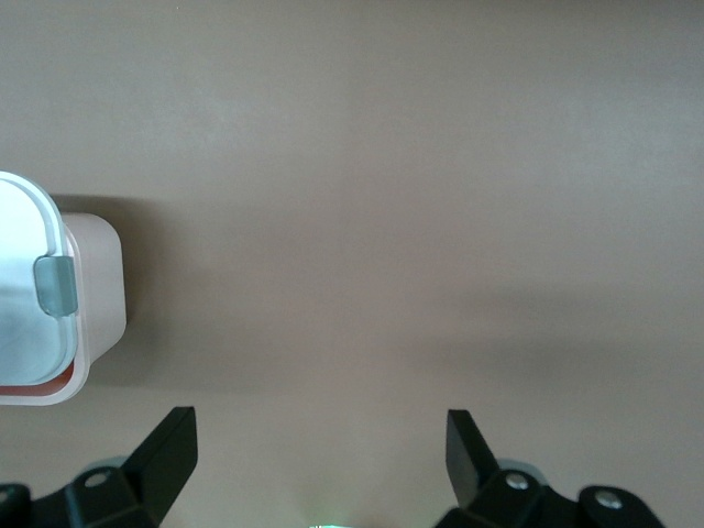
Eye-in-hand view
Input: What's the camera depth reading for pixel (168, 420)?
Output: Roughly 14.6cm
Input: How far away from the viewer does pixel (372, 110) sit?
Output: Roughly 55.9cm
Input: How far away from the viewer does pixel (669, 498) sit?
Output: Roughly 65.4cm
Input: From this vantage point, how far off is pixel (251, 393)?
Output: Roughly 64.1cm
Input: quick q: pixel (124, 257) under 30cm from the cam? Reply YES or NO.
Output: NO
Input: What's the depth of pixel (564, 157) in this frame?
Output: Roughly 56.4cm
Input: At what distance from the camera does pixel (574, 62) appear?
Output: Roughly 54.1cm
